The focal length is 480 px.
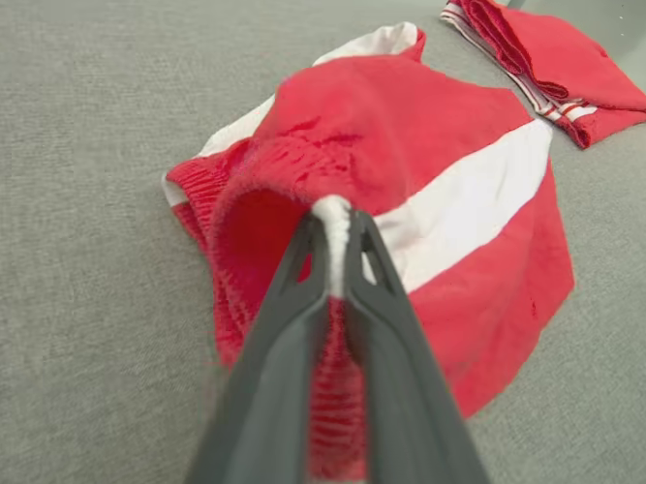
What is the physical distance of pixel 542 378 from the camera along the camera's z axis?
24.8 cm

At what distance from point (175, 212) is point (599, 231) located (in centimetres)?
29.7

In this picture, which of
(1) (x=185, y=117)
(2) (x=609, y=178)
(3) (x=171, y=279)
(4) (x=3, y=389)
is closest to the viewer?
(4) (x=3, y=389)

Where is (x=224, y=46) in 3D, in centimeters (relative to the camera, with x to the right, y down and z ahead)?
(-6.5, -12.8, 29.8)

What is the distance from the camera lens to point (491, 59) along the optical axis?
1.442 feet

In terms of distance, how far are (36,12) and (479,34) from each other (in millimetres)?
375

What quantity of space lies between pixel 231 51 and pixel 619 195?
32.6cm

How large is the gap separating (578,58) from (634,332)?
300 millimetres

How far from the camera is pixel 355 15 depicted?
1.314ft

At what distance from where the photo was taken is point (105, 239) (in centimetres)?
19.5

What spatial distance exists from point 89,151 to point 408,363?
0.645ft

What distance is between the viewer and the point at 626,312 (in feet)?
1.004

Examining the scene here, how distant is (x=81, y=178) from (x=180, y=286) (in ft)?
0.220

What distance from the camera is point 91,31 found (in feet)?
0.864

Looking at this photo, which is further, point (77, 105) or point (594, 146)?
point (594, 146)

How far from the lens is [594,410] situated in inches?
10.03

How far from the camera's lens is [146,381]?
0.569ft

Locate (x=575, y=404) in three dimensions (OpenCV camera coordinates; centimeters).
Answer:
(13.1, 8.4, 25.1)

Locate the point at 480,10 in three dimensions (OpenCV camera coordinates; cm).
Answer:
(15.4, -22.7, 44.0)

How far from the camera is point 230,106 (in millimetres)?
264

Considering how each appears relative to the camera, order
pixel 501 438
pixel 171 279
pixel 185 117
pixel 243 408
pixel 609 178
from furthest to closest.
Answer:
1. pixel 609 178
2. pixel 185 117
3. pixel 501 438
4. pixel 171 279
5. pixel 243 408

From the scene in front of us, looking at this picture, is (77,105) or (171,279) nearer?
(171,279)
